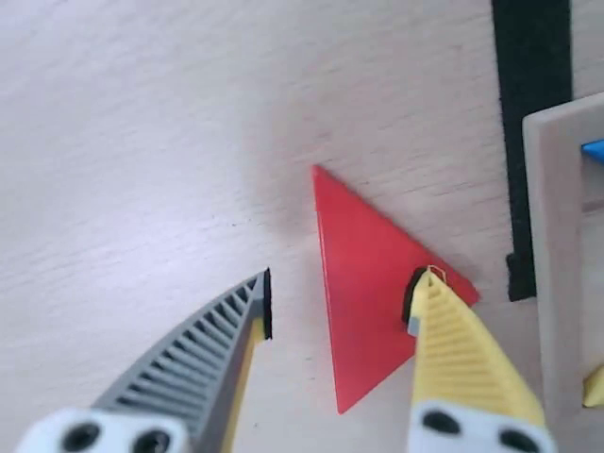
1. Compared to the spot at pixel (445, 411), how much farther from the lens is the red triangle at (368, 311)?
6.1 centimetres
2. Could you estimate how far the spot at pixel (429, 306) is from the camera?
11.4 centimetres
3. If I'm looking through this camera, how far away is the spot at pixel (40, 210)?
12.9 centimetres
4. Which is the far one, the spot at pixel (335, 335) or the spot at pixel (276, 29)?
the spot at pixel (335, 335)
